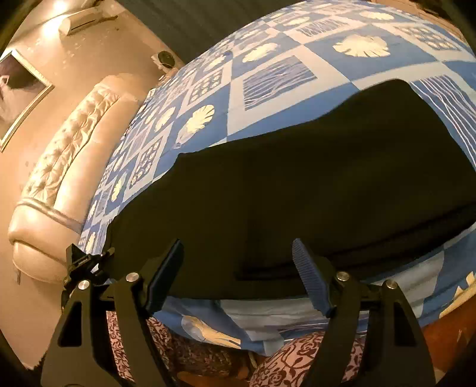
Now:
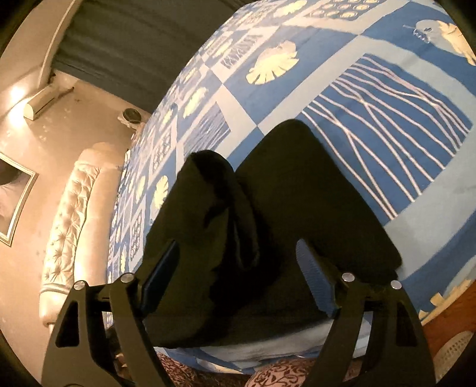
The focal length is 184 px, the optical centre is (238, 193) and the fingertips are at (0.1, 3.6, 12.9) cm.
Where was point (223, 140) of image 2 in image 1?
[307, 83]
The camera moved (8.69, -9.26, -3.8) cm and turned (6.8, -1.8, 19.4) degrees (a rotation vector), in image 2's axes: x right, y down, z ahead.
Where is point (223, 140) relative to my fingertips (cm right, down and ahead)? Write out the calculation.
In image 1: (307, 83)
Lens distortion: too large to triangulate
Depth ≈ 31.3 cm
Right of the camera ≈ -2.5 cm
Down from the camera ≈ -9.2 cm
From the fingertips = (right, down, depth) - fingertips = (-2.5, -9.2, 31.3) - (0.1, 3.6, 12.9) = (-2.6, -12.8, 18.4) cm
Between the fingers? no
